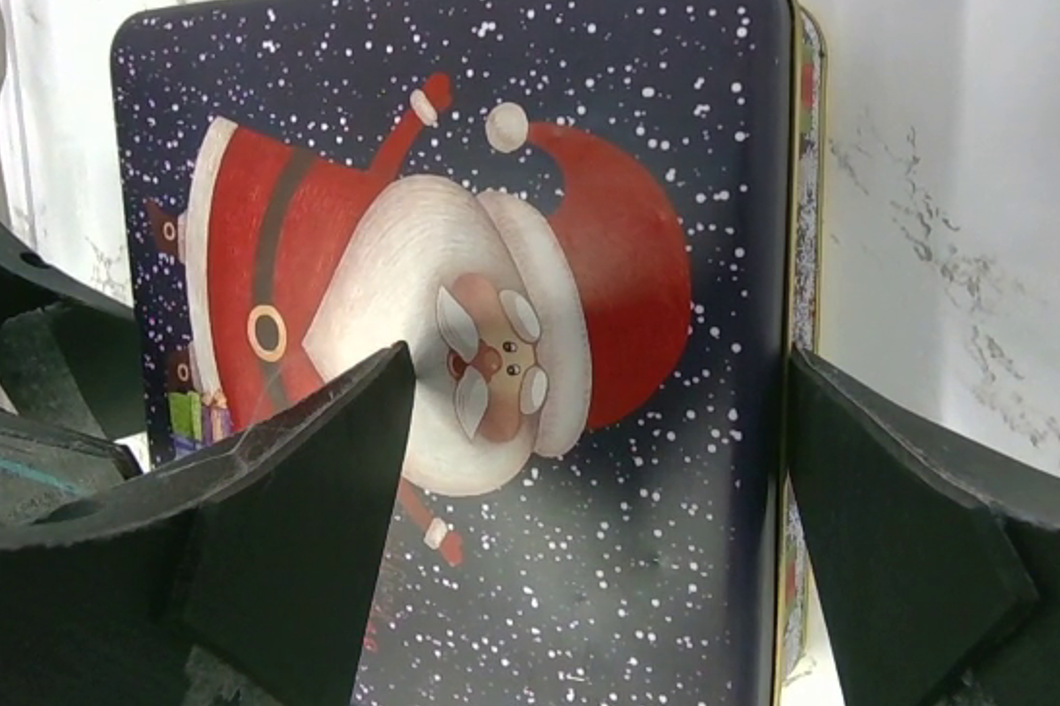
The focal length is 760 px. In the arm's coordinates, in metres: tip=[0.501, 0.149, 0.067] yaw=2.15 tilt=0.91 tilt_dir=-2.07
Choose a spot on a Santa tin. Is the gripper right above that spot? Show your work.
Santa tin: at (511, 169)
Going straight down, the gripper lands at: (590, 368)
Error right in the picture ≈ -0.008 m
Error up in the picture ≈ 0.039 m
Picture right, in the arm's axes = (cos(yaw), sin(yaw)) = (cos(2.15), sin(2.15)) = (-0.547, 0.837)
Picture up, in the arm's axes = (-sin(yaw), cos(yaw)) = (-0.837, -0.547)
Move = error right · picture right + error up · picture up = -0.008 · (-0.547, 0.837) + 0.039 · (-0.837, -0.547) = (-0.028, -0.028) m
Target = tip + move = (0.501, 0.149) + (-0.028, -0.028) = (0.473, 0.121) m
Length of the move = √((-0.028)² + (-0.028)²) = 0.040 m
Lined up (within 0.02 m)? 0.040 ≥ 0.02, so no
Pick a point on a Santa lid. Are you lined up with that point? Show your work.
Santa lid: at (614, 227)
Going straight down, the gripper lands at: (590, 368)
Error right in the picture ≈ 0.011 m
Error up in the picture ≈ 0.028 m
Picture right, in the arm's axes = (cos(yaw), sin(yaw)) = (cos(2.15), sin(2.15)) = (-0.547, 0.837)
Picture up, in the arm's axes = (-sin(yaw), cos(yaw)) = (-0.837, -0.547)
Move = error right · picture right + error up · picture up = 0.011 · (-0.547, 0.837) + 0.028 · (-0.837, -0.547) = (-0.029, -0.006) m
Target = tip + move = (0.501, 0.149) + (-0.029, -0.006) = (0.472, 0.143) m
Length of the move = √((-0.029)² + (-0.006)²) = 0.030 m
Lined up (within 0.02 m)? 0.030 ≥ 0.02, so no
